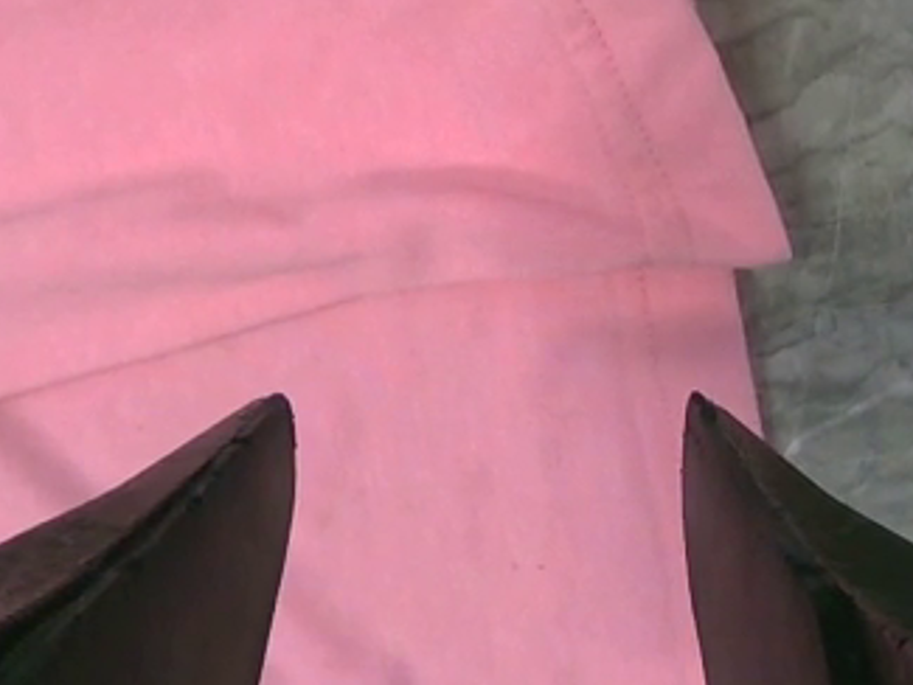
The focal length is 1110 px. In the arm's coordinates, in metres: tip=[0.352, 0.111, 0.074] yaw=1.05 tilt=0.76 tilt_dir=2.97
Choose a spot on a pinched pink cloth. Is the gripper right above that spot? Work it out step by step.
Pinched pink cloth: at (360, 127)
Where the gripper would land: (597, 339)
Gap right in the picture ≈ -0.045 m
Gap up in the picture ≈ 0.039 m
Picture right, in the arm's axes = (cos(yaw), sin(yaw)) = (cos(1.05), sin(1.05)) = (0.498, 0.867)
Picture up, in the arm's axes = (-sin(yaw), cos(yaw)) = (-0.867, 0.498)
Move = gap right × picture right + gap up × picture up = -0.045 × (0.498, 0.867) + 0.039 × (-0.867, 0.498) = (-0.056, -0.020) m
Goal = tip + move = (0.352, 0.111) + (-0.056, -0.020) = (0.296, 0.091) m
Distance to move = √((-0.056)² + (-0.020)²) = 0.059 m
Lined up (within 0.02 m)? 0.059 ≥ 0.02, so no
